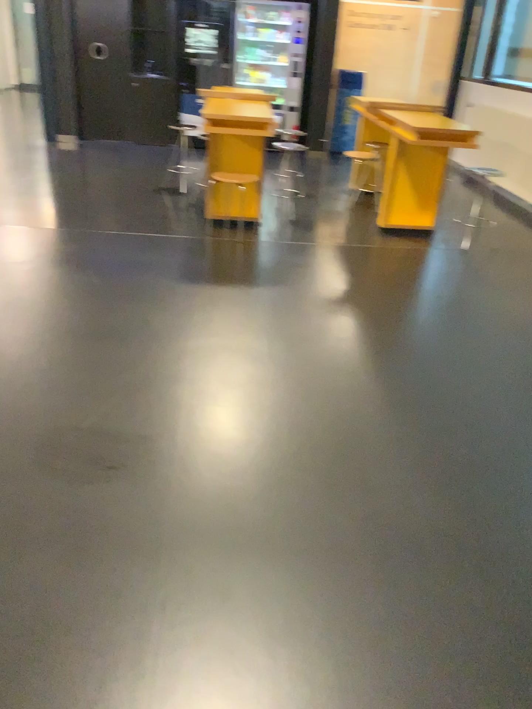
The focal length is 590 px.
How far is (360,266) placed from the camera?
420 cm

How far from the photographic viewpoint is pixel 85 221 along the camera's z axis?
469 centimetres

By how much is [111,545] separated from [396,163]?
404 cm

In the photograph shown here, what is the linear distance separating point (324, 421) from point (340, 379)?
1.20 feet

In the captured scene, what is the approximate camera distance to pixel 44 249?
4062mm

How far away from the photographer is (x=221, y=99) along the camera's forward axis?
14.8ft

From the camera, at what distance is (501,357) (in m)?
3.08

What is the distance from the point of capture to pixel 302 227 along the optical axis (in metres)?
4.92

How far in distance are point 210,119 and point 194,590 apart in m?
3.83

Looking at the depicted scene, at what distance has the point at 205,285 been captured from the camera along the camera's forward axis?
12.0 ft

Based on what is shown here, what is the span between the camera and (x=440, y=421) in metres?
2.50

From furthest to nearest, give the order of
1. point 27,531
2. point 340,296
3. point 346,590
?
point 340,296, point 27,531, point 346,590

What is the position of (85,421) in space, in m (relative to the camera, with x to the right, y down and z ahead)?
(-0.71, 0.29, 2.33)

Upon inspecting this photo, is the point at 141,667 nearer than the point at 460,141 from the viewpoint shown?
Yes

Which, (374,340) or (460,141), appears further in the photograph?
(460,141)

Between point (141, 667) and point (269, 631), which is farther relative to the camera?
point (269, 631)

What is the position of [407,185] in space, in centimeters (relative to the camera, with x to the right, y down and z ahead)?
(118, -133, 486)

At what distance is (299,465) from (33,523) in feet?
3.02

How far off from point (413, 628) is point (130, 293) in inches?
97.6

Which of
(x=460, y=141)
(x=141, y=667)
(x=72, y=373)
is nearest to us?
(x=141, y=667)

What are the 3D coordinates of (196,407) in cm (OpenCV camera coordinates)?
(-28, 25, 245)

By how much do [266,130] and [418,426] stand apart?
3.01 m

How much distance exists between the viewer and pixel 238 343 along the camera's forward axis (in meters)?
3.00
